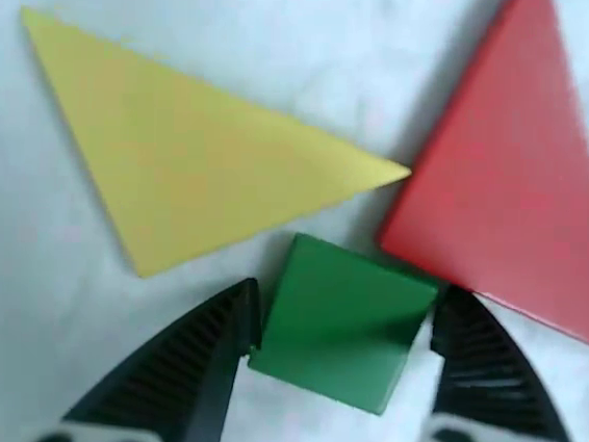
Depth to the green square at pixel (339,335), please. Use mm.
118 millimetres
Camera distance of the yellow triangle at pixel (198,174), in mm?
122 millimetres
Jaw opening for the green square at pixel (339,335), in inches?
1.4 inches
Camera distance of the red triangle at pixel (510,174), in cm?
11.4 centimetres
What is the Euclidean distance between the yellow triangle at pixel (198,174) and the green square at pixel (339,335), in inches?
2.1 inches
